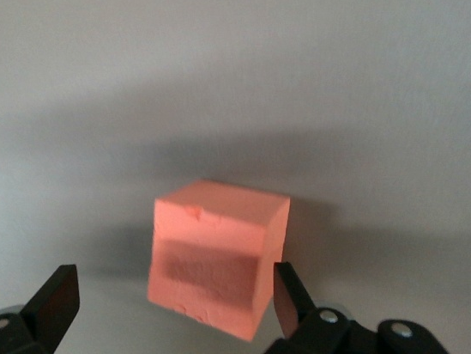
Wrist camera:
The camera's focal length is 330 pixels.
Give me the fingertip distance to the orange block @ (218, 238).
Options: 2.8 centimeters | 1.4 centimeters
2.8 centimeters
